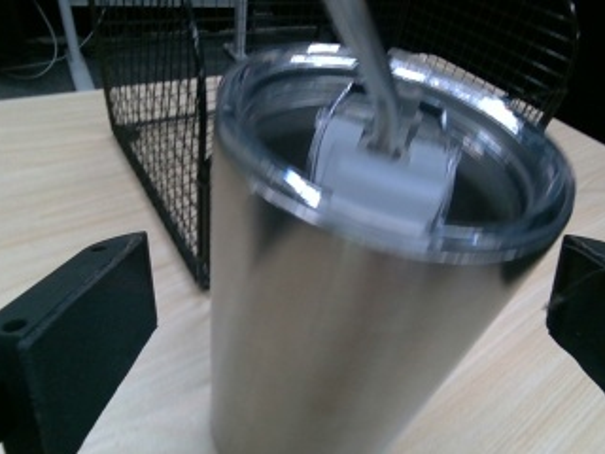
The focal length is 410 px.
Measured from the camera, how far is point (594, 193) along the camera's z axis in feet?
1.387

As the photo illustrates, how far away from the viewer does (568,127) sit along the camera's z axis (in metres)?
0.535

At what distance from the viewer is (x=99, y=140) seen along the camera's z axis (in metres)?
0.359

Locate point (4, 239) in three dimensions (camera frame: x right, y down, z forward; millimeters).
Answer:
(-189, 8, 264)

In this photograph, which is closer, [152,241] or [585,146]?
[152,241]

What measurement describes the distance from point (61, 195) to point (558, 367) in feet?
1.162

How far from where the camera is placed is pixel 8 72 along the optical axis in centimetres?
169.7

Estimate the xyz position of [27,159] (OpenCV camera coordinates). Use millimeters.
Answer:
(-216, -53, 327)

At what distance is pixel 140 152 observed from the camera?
328 millimetres

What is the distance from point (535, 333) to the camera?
0.864ft

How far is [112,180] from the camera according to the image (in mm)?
321

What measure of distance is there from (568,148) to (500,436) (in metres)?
0.414

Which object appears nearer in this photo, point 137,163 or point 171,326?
point 171,326

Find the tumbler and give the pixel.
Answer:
(358, 313)

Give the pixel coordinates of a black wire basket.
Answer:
[169, 123]

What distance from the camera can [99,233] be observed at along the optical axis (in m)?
0.278

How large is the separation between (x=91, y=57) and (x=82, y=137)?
1896 mm

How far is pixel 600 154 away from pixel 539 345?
1.195 feet

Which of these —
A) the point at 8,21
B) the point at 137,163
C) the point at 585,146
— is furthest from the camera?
the point at 8,21
